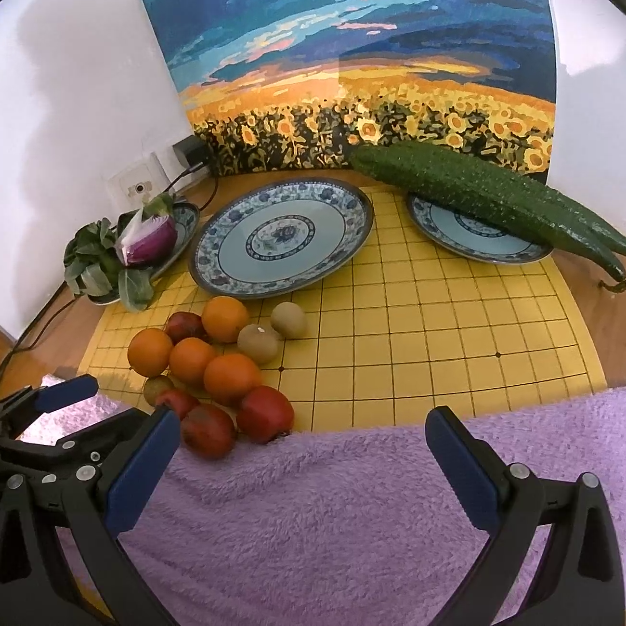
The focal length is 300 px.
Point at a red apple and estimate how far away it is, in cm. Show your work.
Location: (265, 416)
Endpoints: (245, 395), (282, 433)
Apparent size = sqrt((282 - 245)^2 + (433 - 395)^2) = 53 px
Real size: about 2.8 cm
Distance = focal length * real size / apparent size = 300 * 2.8 / 53 = 15.8 cm
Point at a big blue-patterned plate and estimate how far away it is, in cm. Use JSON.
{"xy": [280, 238], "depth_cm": 27.2}
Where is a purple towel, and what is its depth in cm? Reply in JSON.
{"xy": [342, 529], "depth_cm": 12.0}
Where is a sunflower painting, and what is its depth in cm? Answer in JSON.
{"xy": [280, 83], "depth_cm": 27.6}
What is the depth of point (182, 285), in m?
0.277
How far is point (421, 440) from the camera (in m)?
0.138
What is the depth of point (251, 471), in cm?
14.3
